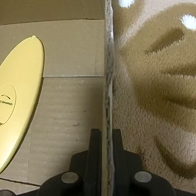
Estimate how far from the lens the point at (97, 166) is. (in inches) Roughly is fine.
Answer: I'd say 3 in.
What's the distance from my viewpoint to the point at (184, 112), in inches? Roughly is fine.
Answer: The depth is 7 in.
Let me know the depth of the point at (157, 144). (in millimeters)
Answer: The point at (157, 144) sits about 169 mm away.
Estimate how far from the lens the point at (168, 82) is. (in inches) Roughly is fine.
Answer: The depth is 7 in.
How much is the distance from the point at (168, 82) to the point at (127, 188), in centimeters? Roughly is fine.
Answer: Straight line: 13 cm.
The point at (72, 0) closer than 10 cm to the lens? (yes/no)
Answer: no
